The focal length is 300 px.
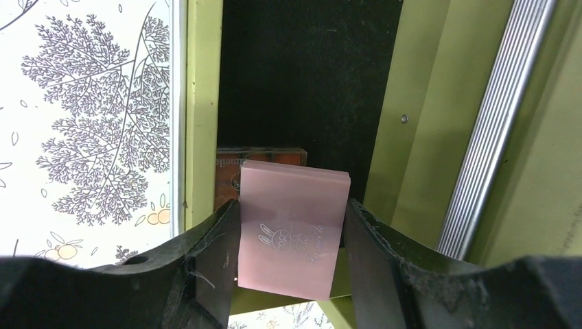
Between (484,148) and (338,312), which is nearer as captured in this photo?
(484,148)

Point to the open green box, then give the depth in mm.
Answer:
(202,103), 121 mm

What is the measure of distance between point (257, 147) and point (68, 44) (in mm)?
114

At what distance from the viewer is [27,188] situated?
0.539ft

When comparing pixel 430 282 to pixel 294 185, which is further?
pixel 294 185

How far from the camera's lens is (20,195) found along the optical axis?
0.539 feet

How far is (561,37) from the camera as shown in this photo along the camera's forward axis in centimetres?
8.8

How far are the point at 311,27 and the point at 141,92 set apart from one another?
10.9 centimetres

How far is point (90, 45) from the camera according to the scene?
0.156 metres

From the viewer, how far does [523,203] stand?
0.095 metres

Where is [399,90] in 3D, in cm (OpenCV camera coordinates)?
(7.8, -5.7, 21.7)

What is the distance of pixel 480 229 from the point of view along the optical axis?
11.1 centimetres

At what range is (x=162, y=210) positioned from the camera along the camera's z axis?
200 mm

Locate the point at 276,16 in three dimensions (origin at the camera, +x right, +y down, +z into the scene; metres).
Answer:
(-0.010, -0.088, 0.172)

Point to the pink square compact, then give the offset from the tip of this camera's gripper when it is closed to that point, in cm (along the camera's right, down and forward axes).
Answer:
(292, 229), offset (0.0, 1.0, -1.2)

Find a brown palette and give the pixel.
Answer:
[261, 159]

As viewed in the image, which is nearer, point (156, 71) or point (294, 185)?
point (294, 185)

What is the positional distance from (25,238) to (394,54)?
262 mm

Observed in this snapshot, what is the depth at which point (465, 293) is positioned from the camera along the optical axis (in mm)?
43

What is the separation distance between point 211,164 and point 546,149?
12.1 centimetres
